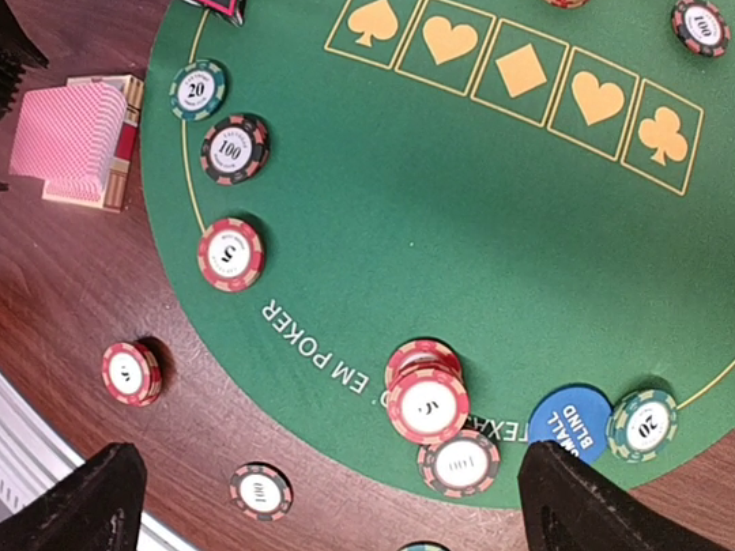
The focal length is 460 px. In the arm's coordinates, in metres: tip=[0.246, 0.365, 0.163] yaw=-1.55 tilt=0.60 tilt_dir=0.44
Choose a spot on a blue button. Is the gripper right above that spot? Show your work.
Blue button: at (570, 418)
Spot straight below the gripper: (404, 375)
Error right in the picture ≈ 0.087 m
Error up in the picture ≈ -0.031 m
Picture right, in the arm's axes = (cos(yaw), sin(yaw)) = (cos(-1.55), sin(-1.55)) = (0.021, -1.000)
Picture up, in the arm's axes = (-sin(yaw), cos(yaw)) = (1.000, 0.021)
Move = error right * picture right + error up * picture up = 0.087 * (0.021, -1.000) + (-0.031) * (1.000, 0.021) = (-0.029, -0.088) m
New position = tip + move = (0.246, 0.365) + (-0.029, -0.088) = (0.217, 0.277) m
Length of the move = sqrt((-0.029)^2 + (-0.088)^2) = 0.093 m
Lined up (within 0.02 m)? 0.093 >= 0.02, so no
